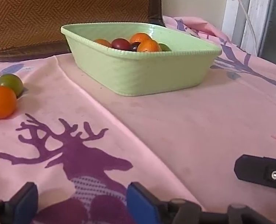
Q: Between the point at x=121, y=180 and the light green basket @ x=138, y=73, how far is it?
A: 12.9 centimeters.
Q: The light green basket @ x=138, y=73 — depth?
A: 27.8 centimeters.
Q: What's the distance from my viewpoint to the point at x=191, y=4?
A: 64.3 centimeters.
Q: the point at x=72, y=70 vs the point at x=121, y=180, which is further away
A: The point at x=72, y=70.
Q: Is the point at x=61, y=149 further back in the scene than the point at x=267, y=117? Yes or no?
A: No.
